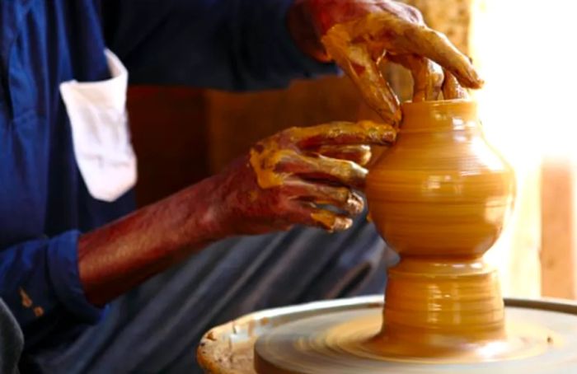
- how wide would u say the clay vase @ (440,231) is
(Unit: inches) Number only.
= 6.8
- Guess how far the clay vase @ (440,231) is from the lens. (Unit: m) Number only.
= 2.195
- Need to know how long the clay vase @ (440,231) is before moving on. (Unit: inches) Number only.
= 14.2
